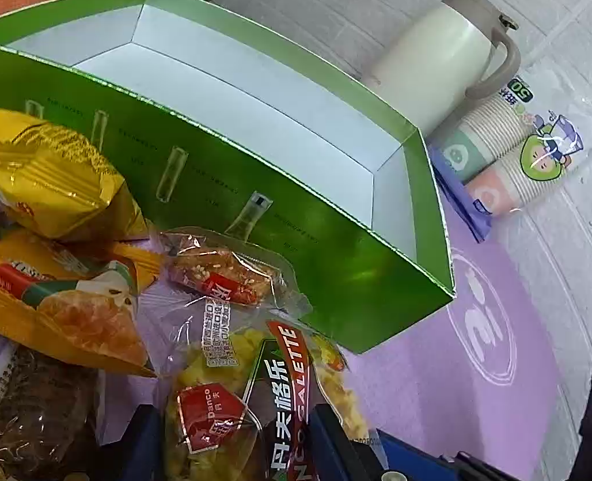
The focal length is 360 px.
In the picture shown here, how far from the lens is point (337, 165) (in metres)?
0.32

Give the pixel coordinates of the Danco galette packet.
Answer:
[250,435]

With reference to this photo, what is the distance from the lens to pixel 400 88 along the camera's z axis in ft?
1.44

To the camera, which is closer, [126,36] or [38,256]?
[38,256]

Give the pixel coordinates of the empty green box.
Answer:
[291, 238]

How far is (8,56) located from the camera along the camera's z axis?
0.10m

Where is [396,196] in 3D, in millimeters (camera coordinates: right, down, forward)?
(77, -35, 264)

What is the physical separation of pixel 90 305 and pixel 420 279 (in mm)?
126

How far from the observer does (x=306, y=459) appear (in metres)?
0.10

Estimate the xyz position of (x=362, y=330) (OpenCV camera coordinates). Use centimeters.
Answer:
(3.6, 4.6, 18.1)

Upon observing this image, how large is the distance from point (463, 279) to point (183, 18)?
364mm

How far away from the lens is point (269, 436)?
9.7 cm

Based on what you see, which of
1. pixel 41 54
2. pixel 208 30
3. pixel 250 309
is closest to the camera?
pixel 250 309

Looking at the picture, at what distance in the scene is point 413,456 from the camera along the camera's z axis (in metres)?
0.14

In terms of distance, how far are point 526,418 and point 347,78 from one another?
378mm

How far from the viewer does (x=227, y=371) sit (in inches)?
4.25

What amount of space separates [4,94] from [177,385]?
0.15m

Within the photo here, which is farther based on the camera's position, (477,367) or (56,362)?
(477,367)

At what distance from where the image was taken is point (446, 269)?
161mm
